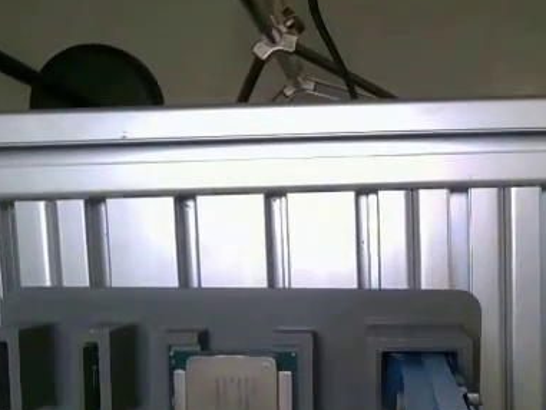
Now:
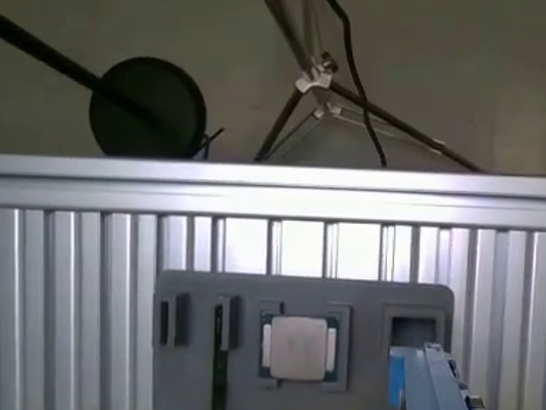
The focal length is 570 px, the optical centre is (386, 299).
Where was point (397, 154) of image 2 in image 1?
hidden
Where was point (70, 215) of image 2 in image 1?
out of view
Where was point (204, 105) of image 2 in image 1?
[160, 93]
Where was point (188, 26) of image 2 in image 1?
[136, 6]
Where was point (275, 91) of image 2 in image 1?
[237, 70]
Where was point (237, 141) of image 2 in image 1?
hidden
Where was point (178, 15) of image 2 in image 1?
out of view
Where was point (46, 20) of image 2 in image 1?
out of view
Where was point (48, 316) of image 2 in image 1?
out of view
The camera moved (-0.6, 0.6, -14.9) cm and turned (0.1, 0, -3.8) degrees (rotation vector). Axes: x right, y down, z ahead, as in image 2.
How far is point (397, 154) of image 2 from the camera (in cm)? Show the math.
Same point in image 1: hidden, so can't triangulate
Estimated depth ≈ 116.3 cm
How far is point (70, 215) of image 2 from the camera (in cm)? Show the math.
Same point in image 1: out of view, so can't triangulate
Estimated depth ≈ 39.2 cm
